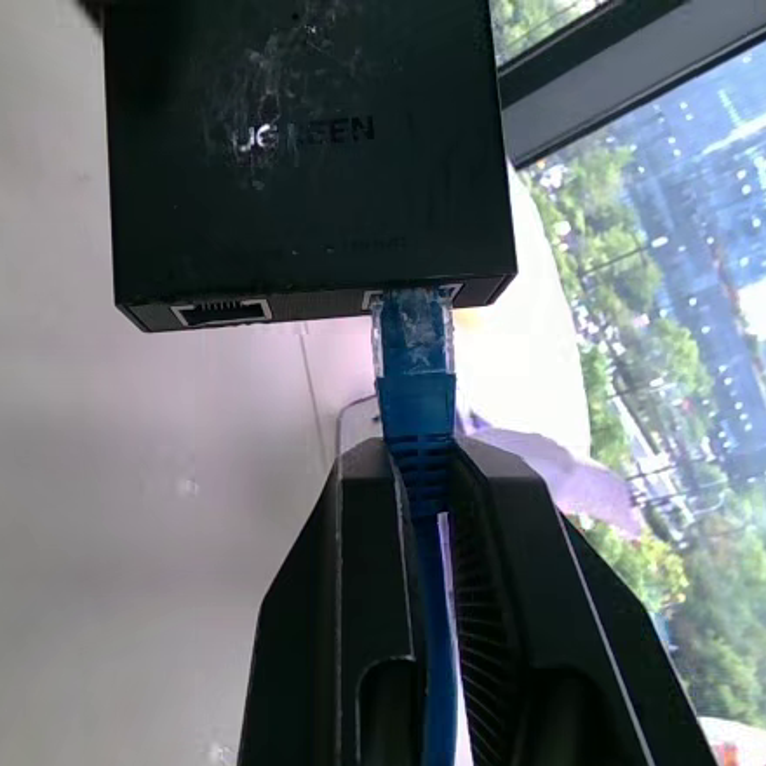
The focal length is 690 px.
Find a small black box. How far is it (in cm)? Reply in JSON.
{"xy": [309, 164], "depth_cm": 9.1}
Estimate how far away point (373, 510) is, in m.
0.076
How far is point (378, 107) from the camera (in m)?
0.092
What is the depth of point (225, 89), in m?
0.093
